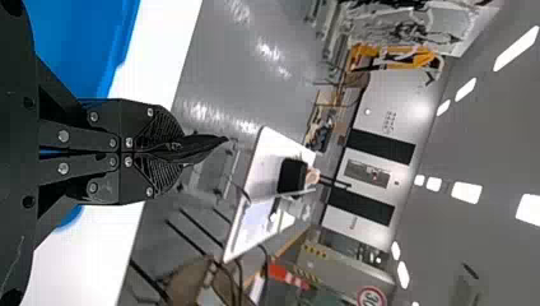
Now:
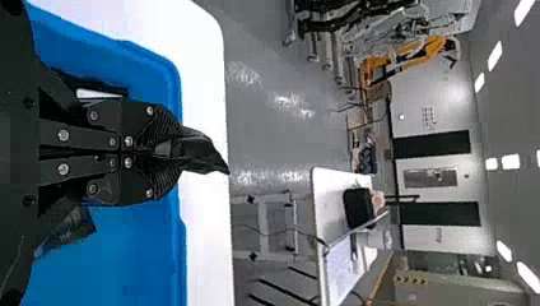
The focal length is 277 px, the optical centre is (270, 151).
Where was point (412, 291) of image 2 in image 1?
[312, 260]
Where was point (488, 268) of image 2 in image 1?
[378, 260]
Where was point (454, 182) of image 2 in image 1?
[384, 185]
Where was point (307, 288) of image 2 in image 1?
[220, 230]
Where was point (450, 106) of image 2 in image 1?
[411, 118]
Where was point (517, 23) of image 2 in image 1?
[495, 68]
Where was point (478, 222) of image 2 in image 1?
[387, 223]
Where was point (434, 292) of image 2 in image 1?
[329, 266]
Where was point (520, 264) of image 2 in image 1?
[401, 263]
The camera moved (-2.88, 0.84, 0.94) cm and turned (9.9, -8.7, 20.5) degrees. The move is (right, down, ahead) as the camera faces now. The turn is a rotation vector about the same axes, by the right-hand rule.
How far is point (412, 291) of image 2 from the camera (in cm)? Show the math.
Same point in image 1: (312, 260)
Lens distortion: small
Without the rotation = (312, 260) rotated by (-9.9, 8.7, -20.5) degrees = (412, 292)
Shift in y = 292 − 291 = 1 px, too small to triangulate
Estimated depth ≈ 674.6 cm
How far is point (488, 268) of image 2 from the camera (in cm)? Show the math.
Same point in image 1: (378, 260)
Lens distortion: small
Without the rotation = (378, 260) rotated by (-9.9, 8.7, -20.5) degrees = (488, 269)
Shift in y = 269 − 268 = 1 px, too small to triangulate
Estimated depth ≈ 742.6 cm
